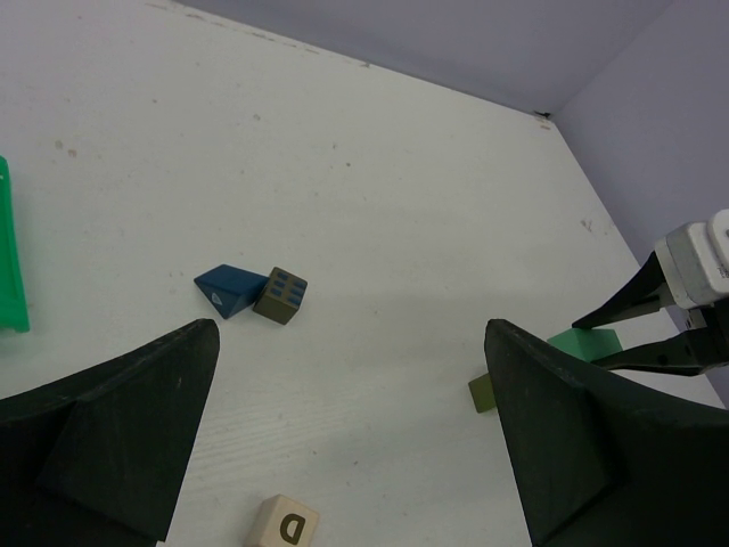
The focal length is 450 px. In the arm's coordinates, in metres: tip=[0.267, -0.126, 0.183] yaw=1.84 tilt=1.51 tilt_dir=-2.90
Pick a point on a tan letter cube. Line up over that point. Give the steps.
Tan letter cube: at (285, 521)
Going straight down, the gripper lands at: (220, 479)
Offset right in the picture ≈ 0.037 m
Offset up in the picture ≈ -0.025 m
Picture right, in the arm's axes = (cos(yaw), sin(yaw)) = (cos(1.84), sin(1.84)) = (-0.266, 0.964)
Picture up, in the arm's axes = (-sin(yaw), cos(yaw)) = (-0.964, -0.266)
Move = offset right × picture right + offset up × picture up = 0.037 × (-0.266, 0.964) + (-0.025) × (-0.964, -0.266) = (0.014, 0.042) m
New position = tip + move = (0.267, -0.126) + (0.014, 0.042) = (0.281, -0.084) m
Distance to move = √(0.014² + 0.042²) = 0.044 m
Lined up before the move (within 0.02 m)? 0.044 ≥ 0.02, so no
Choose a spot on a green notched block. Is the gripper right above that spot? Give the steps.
Green notched block: at (482, 390)
Going straight down, the gripper lands at: (220, 479)
Offset right in the picture ≈ 0.218 m
Offset up in the picture ≈ 0.100 m
Picture right, in the arm's axes = (cos(yaw), sin(yaw)) = (cos(1.84), sin(1.84)) = (-0.266, 0.964)
Picture up, in the arm's axes = (-sin(yaw), cos(yaw)) = (-0.964, -0.266)
Move = offset right × picture right + offset up × picture up = 0.218 × (-0.266, 0.964) + 0.100 × (-0.964, -0.266) = (-0.154, 0.184) m
New position = tip + move = (0.267, -0.126) + (-0.154, 0.184) = (0.113, 0.058) m
Distance to move = √((-0.154)² + 0.184²) = 0.240 m
Lined up (within 0.02 m)? 0.240 ≥ 0.02, so no
